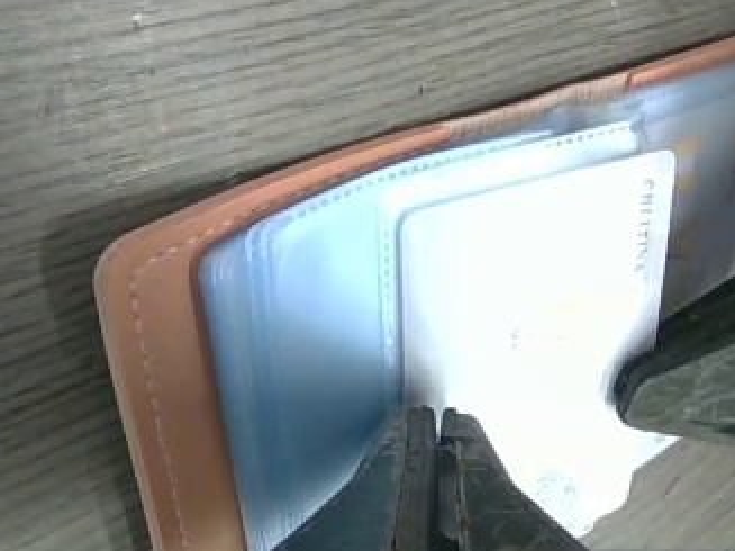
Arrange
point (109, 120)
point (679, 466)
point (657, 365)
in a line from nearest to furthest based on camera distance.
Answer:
point (109, 120), point (657, 365), point (679, 466)

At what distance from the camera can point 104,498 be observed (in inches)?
4.86

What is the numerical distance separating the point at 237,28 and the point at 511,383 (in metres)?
0.080

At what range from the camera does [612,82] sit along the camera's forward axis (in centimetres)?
15.6

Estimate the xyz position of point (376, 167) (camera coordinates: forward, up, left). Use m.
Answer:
(0.129, 0.015, -0.002)

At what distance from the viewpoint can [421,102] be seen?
5.23 inches

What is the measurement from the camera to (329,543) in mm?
87

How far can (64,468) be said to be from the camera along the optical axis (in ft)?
0.386

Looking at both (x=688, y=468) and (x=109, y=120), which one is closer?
(x=109, y=120)

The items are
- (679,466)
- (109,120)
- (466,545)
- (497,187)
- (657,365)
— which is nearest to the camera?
(466,545)

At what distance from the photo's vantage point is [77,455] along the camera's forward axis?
11.8 centimetres

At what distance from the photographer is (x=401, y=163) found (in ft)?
0.424

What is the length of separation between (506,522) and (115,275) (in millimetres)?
54

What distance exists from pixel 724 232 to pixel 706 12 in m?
0.051

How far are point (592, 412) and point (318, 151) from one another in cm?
8.5

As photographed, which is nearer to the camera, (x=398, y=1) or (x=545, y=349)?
(x=398, y=1)

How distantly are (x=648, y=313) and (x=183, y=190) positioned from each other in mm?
100

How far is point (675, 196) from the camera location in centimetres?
17.8

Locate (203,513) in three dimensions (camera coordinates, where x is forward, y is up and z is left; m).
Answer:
(0.127, -0.034, 0.023)

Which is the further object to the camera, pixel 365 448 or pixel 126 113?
pixel 365 448

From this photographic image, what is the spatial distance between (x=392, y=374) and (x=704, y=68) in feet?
0.299

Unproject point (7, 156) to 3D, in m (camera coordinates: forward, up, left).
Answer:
(0.099, 0.013, 0.038)

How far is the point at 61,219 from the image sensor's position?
105mm
